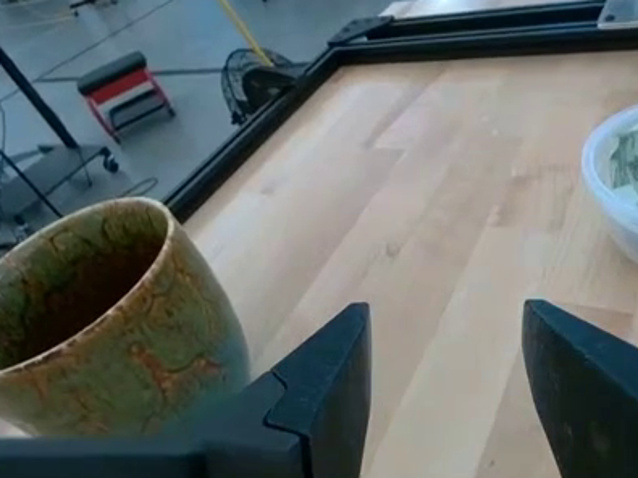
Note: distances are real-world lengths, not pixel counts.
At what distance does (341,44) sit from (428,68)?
12.9cm

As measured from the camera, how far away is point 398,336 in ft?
0.95

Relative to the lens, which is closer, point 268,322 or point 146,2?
point 268,322

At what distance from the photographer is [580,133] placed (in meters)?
0.36

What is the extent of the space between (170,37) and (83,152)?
2.11 m

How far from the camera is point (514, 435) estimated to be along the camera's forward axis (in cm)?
22.3

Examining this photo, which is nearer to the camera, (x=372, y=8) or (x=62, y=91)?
(x=372, y=8)

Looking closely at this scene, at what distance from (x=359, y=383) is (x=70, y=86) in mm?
4954

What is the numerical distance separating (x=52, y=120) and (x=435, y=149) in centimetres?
301.6

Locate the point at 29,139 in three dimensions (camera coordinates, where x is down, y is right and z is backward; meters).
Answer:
(-0.640, -1.830, -3.619)

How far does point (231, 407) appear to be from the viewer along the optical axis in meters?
0.07

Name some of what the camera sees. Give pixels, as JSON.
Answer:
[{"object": "brown mug", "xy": [76, 327]}]

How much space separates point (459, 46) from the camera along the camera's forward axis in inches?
20.06

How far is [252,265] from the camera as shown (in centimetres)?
38.9

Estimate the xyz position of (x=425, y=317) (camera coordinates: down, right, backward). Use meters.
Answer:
(0.044, 0.061, -0.292)

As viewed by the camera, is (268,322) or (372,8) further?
(372,8)

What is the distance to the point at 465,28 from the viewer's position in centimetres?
54.6

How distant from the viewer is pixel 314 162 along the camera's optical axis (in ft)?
1.54
